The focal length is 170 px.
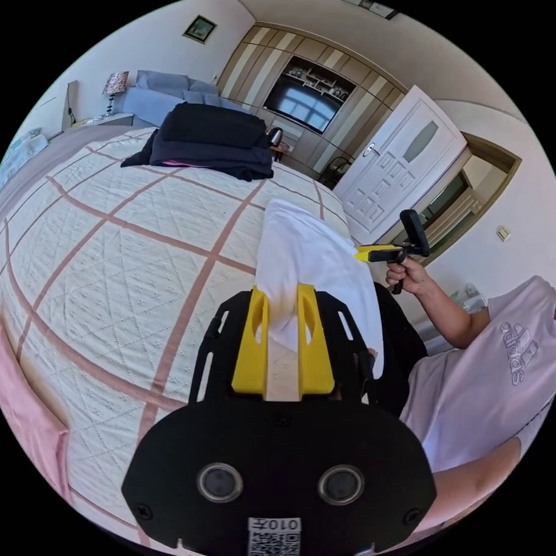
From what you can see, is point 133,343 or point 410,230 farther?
point 410,230

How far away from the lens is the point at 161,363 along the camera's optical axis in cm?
11.5

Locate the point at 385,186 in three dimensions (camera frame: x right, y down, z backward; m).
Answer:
(1.137, -0.986, -1.464)

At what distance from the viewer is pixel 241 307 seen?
99 millimetres

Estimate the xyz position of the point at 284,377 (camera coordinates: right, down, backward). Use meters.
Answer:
(0.008, 0.103, -0.157)

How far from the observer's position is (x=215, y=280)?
191 mm

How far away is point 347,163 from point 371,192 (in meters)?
0.778

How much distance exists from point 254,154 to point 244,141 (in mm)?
48

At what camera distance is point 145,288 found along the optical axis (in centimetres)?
14.6

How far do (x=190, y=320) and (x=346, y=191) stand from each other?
6.445 feet

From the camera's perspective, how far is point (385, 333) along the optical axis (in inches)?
15.44

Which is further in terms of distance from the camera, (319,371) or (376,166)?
(376,166)

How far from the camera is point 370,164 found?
1.360 metres

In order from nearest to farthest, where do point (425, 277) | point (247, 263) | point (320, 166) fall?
point (247, 263)
point (425, 277)
point (320, 166)

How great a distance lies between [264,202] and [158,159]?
272 mm

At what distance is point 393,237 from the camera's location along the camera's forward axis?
71.45 inches

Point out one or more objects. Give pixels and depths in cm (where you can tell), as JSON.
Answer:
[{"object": "white door", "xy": [400, 167], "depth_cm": 126.8}, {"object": "bed", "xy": [103, 246]}, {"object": "screen", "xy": [303, 104]}]

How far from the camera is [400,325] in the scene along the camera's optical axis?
1.396ft
